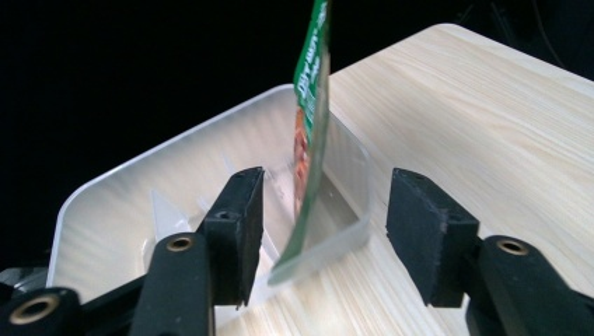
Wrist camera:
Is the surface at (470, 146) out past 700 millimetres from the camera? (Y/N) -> N.
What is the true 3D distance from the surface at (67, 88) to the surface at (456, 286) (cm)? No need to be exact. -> That's roughly 94 centimetres.
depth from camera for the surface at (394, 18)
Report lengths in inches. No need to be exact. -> About 43 inches.
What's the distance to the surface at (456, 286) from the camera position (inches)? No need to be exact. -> Its depth is about 3 inches.
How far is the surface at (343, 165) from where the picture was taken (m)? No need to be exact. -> 0.26 metres from the camera.
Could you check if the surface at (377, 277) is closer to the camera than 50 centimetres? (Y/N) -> Y.
